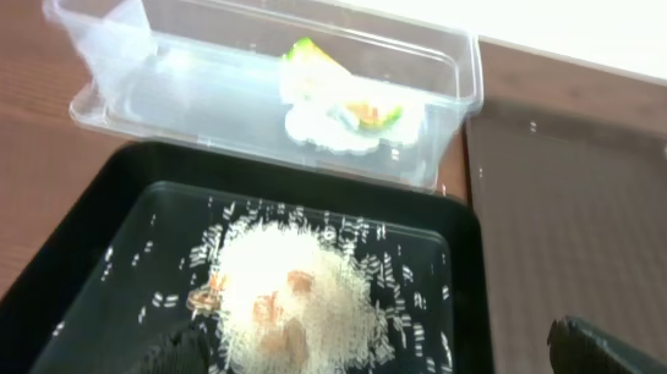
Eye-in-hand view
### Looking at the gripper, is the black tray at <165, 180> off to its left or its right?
Left

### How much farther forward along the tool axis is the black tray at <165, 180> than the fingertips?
8.5 inches

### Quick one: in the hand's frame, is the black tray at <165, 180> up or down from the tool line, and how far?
Down by 2.1 inches

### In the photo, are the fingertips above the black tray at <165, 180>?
No

